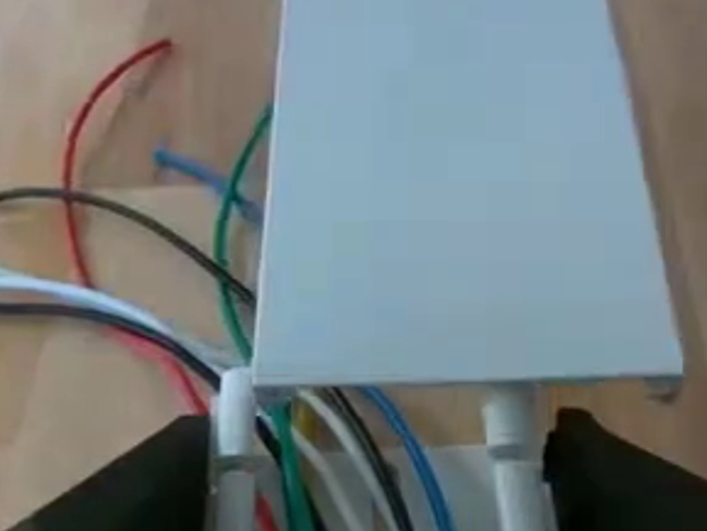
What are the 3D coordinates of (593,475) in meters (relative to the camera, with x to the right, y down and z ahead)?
(0.027, 0.024, 0.089)

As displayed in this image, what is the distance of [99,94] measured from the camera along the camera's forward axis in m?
0.21

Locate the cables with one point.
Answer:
(297, 485)

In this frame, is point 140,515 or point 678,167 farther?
point 678,167

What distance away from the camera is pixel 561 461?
9.9 cm

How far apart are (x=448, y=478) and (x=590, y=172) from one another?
0.191 feet

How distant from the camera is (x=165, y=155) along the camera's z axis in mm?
196

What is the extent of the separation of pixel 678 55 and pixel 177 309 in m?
0.13

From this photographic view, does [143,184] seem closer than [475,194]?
No

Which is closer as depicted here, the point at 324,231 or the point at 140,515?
the point at 140,515

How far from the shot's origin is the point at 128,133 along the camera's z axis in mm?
203

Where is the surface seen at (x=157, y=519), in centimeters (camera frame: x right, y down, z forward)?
(-2.0, 2.6, 7.7)

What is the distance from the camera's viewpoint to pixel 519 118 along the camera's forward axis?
10.9cm

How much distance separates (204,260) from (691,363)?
9.9 centimetres

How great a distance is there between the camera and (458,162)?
105 millimetres

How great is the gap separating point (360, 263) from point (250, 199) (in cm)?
9.0

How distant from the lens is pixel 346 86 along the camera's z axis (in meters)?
0.11

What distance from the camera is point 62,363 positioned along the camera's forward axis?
162 millimetres
